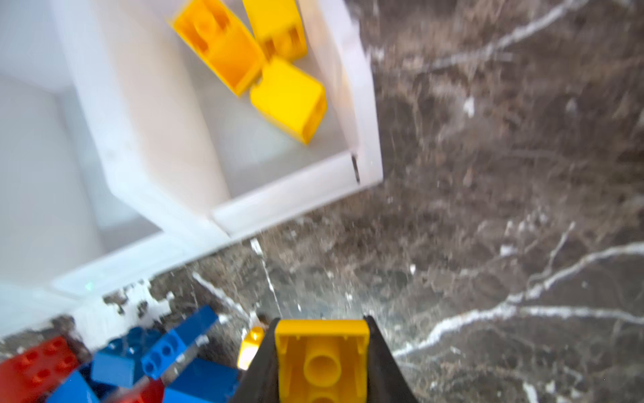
**Question:** Determine whether the blue lego at pixel (182, 336) is wider than 3 cm. Write 1 for yes and 0 for no.
**Answer:** 0

**Question:** Estimate the distance between the camera and the yellow brick at pixel (289, 97).
**Answer:** About 14.3 cm

**Question:** What's the camera's distance to the blue lego at pixel (182, 336)?
**Answer:** About 15.0 cm

